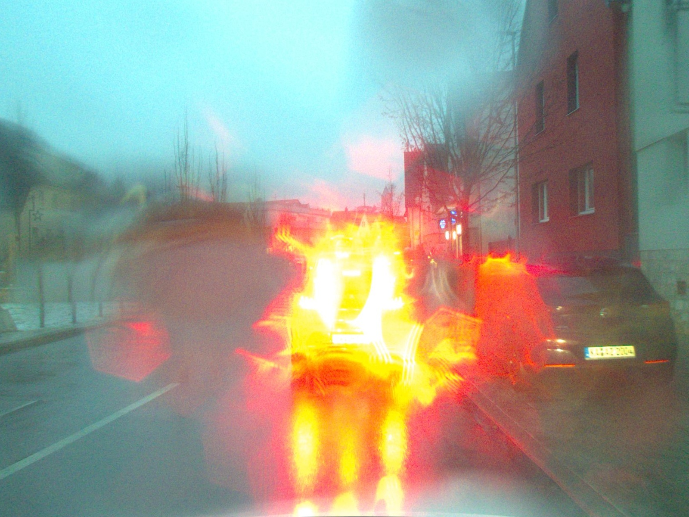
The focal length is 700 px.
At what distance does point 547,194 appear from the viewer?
20958 millimetres

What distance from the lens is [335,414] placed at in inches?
366

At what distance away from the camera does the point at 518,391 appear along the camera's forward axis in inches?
310

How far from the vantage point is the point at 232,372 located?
381 inches

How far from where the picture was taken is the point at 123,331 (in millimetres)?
14455

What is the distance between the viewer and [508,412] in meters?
7.08

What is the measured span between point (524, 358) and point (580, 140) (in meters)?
11.1

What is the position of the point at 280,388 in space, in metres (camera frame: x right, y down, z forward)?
(-0.79, 1.53, 8.60)

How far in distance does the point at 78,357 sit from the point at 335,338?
440 centimetres

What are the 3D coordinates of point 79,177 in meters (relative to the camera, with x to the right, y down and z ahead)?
(-23.57, -6.87, 62.21)

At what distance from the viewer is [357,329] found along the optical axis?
9.35 m

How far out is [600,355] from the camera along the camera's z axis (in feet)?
23.7

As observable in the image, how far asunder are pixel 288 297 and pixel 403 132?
21.6ft

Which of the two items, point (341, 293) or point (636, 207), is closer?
point (341, 293)

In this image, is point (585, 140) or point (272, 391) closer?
point (272, 391)

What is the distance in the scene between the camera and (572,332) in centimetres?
733

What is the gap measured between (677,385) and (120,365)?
7.43 metres

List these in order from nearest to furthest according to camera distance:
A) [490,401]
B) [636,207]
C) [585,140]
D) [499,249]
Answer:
[490,401] → [636,207] → [585,140] → [499,249]

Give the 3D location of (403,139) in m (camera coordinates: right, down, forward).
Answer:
(1.30, -2.50, 15.35)

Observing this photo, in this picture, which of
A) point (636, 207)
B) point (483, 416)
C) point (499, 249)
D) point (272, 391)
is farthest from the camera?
point (499, 249)

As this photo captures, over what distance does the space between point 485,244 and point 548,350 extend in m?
21.8

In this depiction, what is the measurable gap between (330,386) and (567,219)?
11.4m

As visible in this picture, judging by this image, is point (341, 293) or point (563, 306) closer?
point (563, 306)
